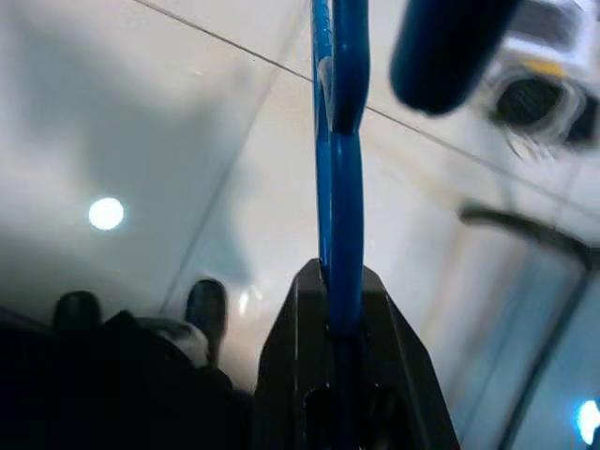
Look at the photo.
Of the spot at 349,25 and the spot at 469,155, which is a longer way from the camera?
The spot at 469,155.
